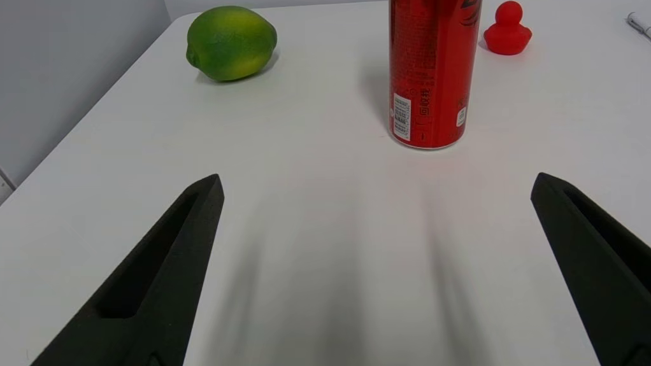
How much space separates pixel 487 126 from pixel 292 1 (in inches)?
15.74

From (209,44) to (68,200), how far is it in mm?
179

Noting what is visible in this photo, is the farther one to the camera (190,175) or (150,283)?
(190,175)

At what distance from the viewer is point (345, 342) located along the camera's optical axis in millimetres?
193

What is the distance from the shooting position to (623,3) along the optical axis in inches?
19.65

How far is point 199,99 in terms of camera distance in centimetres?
40.2

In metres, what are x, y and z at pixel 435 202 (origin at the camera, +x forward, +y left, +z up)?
(0.261, -0.071, -0.012)

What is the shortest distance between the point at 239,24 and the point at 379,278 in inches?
11.13

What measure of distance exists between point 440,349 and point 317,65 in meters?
0.328

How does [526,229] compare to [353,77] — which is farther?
[353,77]

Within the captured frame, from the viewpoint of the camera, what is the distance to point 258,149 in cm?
32.7

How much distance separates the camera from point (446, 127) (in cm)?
29.1

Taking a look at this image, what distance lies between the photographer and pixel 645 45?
1.322 feet

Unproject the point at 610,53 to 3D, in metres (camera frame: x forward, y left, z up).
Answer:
(0.398, -0.285, 0.130)

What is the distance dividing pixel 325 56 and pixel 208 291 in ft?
1.009

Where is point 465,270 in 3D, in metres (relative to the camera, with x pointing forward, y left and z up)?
(0.216, -0.076, -0.048)

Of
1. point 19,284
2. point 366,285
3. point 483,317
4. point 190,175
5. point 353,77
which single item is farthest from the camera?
point 353,77

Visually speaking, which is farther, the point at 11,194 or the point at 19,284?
the point at 11,194

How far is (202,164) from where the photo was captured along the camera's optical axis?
0.319 meters

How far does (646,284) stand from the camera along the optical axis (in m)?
0.077

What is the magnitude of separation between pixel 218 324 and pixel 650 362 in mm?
185

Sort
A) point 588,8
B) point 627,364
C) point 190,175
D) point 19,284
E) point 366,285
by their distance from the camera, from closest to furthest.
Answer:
point 627,364
point 366,285
point 19,284
point 190,175
point 588,8

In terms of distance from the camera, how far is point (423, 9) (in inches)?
9.40
